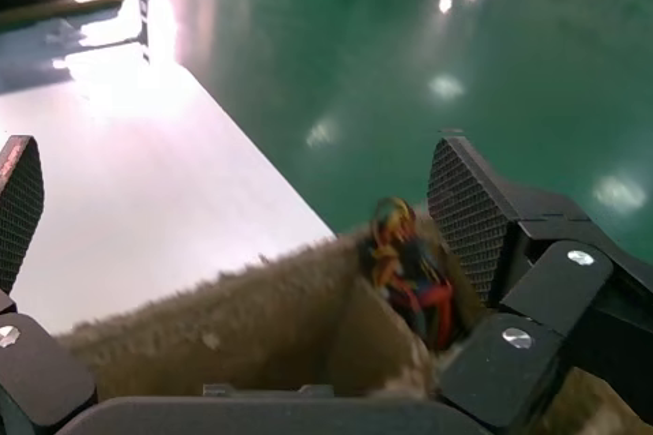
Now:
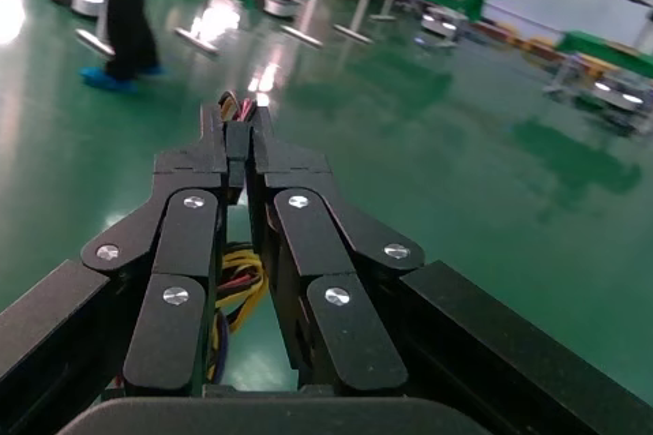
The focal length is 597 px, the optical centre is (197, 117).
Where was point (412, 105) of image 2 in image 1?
out of view
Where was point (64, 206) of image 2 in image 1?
[282, 89]
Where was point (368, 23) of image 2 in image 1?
out of view
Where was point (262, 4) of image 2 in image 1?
out of view
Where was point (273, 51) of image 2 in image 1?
out of view
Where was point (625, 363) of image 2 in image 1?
out of view
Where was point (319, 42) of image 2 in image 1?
out of view
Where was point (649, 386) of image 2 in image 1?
out of view
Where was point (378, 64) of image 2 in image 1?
out of view
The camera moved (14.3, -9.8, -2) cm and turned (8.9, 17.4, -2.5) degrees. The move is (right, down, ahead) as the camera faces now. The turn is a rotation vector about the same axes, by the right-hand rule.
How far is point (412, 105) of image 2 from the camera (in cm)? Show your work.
Same point in image 1: out of view, so can't triangulate
Depth by eye ≈ 488.1 cm
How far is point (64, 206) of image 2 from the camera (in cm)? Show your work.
Same point in image 1: (282, 89)
Lens distortion: small
With the camera's turn undone = (282, 89) rotated by (-8.9, -17.4, 2.5) degrees = (98, 183)
Shift in x = 98 - 64 = 34 px
Pixels from centre = 98 - 197 = -99 px
Depth = (focal length × move right - pixels from centre × move ahead) / shift = (597 × 14.3 - (-99) × (-2)) / 34 = (8537.1 - 198) / 34 = 8339.1 / 34 = 245.3 cm
